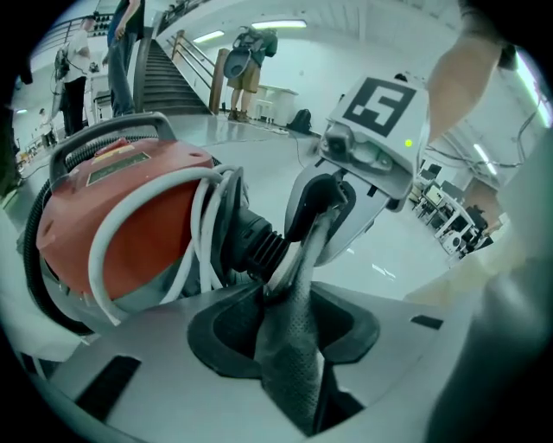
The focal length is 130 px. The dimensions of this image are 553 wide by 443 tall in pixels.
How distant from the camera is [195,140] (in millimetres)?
559

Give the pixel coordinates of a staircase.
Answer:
(165, 79)

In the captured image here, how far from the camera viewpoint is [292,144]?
4.295 ft

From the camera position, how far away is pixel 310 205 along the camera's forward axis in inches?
6.17

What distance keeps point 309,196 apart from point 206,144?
25.75 inches

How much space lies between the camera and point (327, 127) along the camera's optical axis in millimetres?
2290

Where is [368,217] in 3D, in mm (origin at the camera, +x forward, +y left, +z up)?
(102, -78, 2)

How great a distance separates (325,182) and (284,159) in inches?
49.64

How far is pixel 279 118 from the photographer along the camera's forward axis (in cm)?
229.5

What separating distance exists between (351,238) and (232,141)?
78.7 cm

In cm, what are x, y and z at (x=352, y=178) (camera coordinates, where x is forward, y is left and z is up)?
(11.7, -7.2, 4.2)

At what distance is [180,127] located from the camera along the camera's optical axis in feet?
2.495

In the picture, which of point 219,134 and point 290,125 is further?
point 290,125

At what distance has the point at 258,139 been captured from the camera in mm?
833

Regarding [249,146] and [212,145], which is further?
[249,146]

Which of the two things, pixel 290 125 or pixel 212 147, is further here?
pixel 290 125

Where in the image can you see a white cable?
[208,252]

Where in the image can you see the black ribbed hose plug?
[255, 238]

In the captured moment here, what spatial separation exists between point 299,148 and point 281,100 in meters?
1.583

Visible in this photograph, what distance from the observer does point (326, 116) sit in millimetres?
2185
